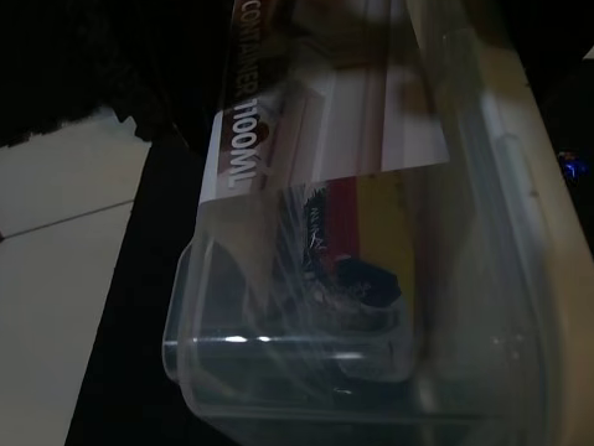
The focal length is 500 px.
Please tell me the depth of the spot at pixel (386, 43) as seen from the camera. (Unit: inches) Digits only.
3.5
What's the z-distance of the spot at pixel (365, 154) from the camera? (Unit: inches) Digits only.
3.0
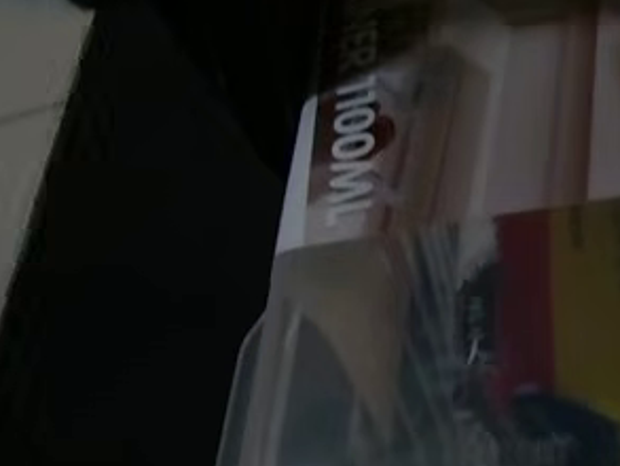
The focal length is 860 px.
Please tell me the depth of the spot at pixel (511, 22) as seen from the camera. (Unit: inches) Digits only.
3.3
What's the z-distance of the spot at pixel (335, 244) from the camera? (Unit: inches) Digits only.
3.0
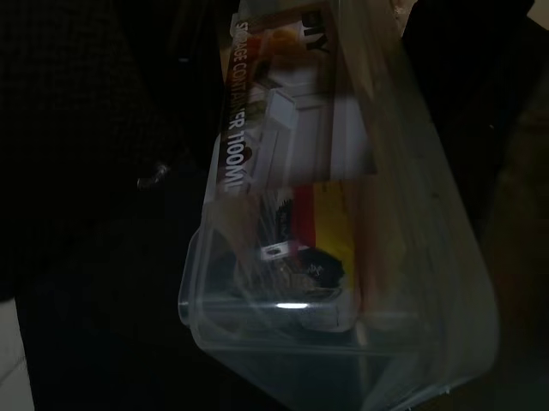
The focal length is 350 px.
Please tell me the depth of the spot at pixel (297, 35) as seen from the camera. (Unit: inches) Digits only.
4.0
What's the z-distance of the spot at pixel (485, 328) from the camera? (Unit: inches) Digits only.
2.8
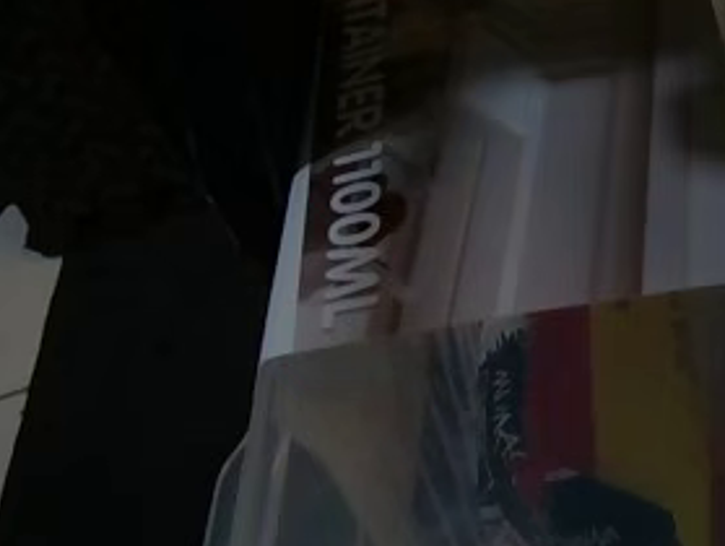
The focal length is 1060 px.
Please tell me the depth of the spot at pixel (479, 89) as seen from the camera. (Unit: inches) Digits only.
3.5
What's the z-distance of the spot at pixel (341, 227) from the camera? (Unit: inches) Digits only.
3.3
